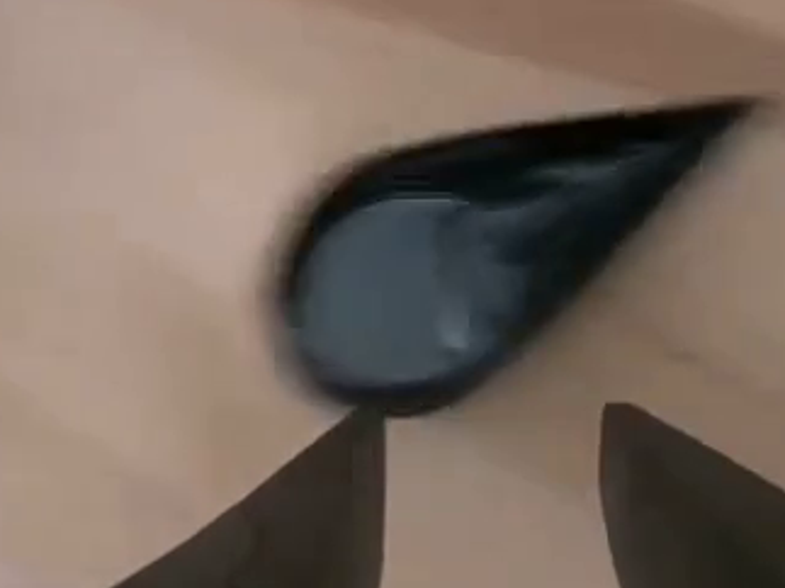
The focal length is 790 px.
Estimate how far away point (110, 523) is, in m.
0.189
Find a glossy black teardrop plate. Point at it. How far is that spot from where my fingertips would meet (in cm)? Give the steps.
Where the fingertips would meet: pixel (499, 440), depth ≈ 10.9 cm
Glossy black teardrop plate: pixel (465, 229), depth ≈ 15.6 cm
Forward = object depth - fingertip depth = 15.6 - 10.9 = 4.7 cm
Right of the fingertips ≈ -0.2 cm
Down from the fingertips ≈ -3.3 cm
Distance = √(forward² + right² + down²) = √(4.7² + (-0.2)² + (-3.3)²) = 5.7 cm
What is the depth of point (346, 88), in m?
0.168
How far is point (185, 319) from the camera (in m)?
0.181
